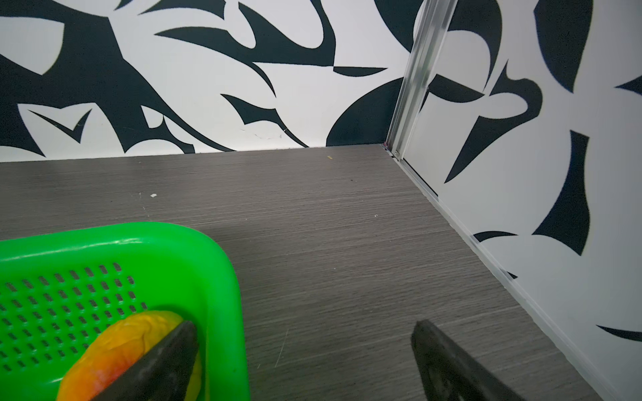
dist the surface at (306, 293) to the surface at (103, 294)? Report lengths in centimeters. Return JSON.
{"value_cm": 15.4}
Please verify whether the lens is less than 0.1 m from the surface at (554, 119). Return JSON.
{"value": false}
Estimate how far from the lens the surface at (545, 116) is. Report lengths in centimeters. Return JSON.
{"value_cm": 25.3}
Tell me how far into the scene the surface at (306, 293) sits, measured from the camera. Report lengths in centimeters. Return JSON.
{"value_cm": 22.2}
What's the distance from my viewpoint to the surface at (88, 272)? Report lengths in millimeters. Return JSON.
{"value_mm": 144}
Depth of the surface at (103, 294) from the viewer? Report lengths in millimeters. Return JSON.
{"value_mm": 147}
